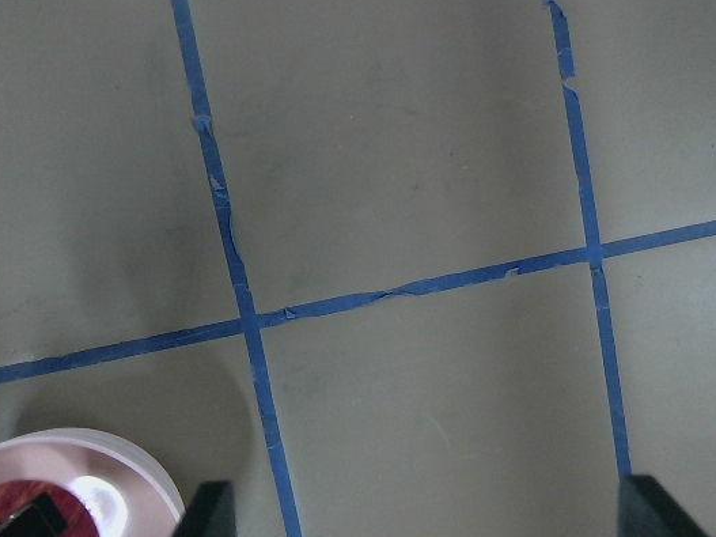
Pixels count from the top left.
What's the z-distance of the spot at pixel 408,244 from the camera? [mm] Roughly is fine. Roughly 412mm.
Tell me the distance between the camera and the spot at pixel 368,199. [mm] Roughly is fine. Roughly 407mm.
From the camera, how far is the spot at pixel 273,167? [mm] Roughly is fine. Roughly 400mm.
I want to know how far the spot at pixel 646,246 is from the camera. [mm] Roughly is fine. Roughly 426mm.
